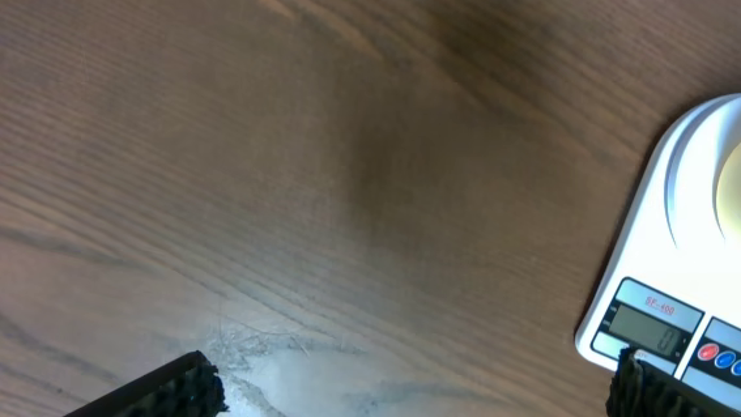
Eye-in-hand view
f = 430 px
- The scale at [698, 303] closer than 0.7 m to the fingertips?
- yes
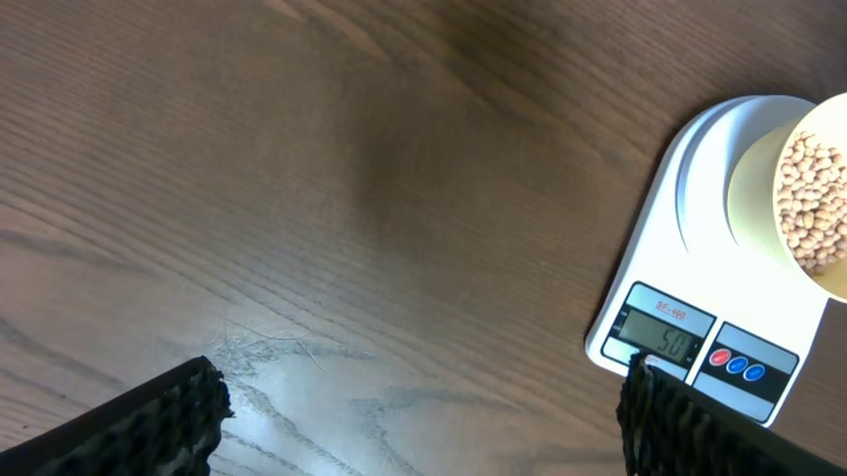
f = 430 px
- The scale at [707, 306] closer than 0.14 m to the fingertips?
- no
